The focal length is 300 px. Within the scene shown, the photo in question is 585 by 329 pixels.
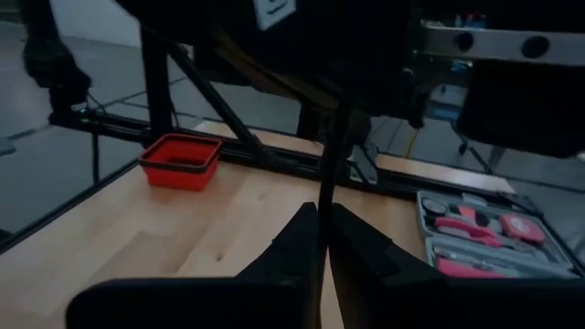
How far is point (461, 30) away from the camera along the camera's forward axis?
10.1 centimetres

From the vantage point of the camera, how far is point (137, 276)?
341 millimetres

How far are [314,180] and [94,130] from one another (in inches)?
19.48

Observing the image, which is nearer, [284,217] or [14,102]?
[284,217]

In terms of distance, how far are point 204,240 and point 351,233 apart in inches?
14.16

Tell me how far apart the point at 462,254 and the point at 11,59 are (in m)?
4.569

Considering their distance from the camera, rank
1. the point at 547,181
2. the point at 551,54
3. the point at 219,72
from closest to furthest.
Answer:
the point at 551,54
the point at 219,72
the point at 547,181

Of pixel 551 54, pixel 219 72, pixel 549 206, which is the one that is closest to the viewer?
pixel 551 54

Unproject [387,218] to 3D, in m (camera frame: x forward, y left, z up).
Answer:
(0.490, -0.152, -0.087)

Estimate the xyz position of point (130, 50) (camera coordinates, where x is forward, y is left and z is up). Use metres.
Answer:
(4.261, 2.380, 1.671)

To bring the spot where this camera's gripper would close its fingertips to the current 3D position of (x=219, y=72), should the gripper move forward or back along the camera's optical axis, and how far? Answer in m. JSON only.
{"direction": "forward", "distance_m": 0.060}

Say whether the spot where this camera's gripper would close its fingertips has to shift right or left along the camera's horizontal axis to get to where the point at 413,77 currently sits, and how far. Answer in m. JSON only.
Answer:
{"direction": "right", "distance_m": 0.033}

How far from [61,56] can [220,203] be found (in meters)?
0.462

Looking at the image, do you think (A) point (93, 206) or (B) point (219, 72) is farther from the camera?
(A) point (93, 206)

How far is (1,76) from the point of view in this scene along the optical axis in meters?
2.907

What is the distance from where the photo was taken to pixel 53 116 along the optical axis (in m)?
0.643

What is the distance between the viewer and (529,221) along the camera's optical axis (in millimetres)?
488

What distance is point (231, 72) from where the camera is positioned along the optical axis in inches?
6.58

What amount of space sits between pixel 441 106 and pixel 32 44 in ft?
8.938

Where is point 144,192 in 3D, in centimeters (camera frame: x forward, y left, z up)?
(47.8, 24.2, -4.2)

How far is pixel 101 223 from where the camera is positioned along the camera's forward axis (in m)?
0.407

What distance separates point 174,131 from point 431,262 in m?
0.518

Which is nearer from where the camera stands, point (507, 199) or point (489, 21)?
point (489, 21)

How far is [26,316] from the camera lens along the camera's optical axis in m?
0.288

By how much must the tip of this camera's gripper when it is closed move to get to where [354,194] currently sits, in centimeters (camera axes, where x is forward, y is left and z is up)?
(43.2, -9.7, -3.2)

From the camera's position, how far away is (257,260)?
66mm

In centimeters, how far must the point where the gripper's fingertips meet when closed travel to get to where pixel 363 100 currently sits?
4.5
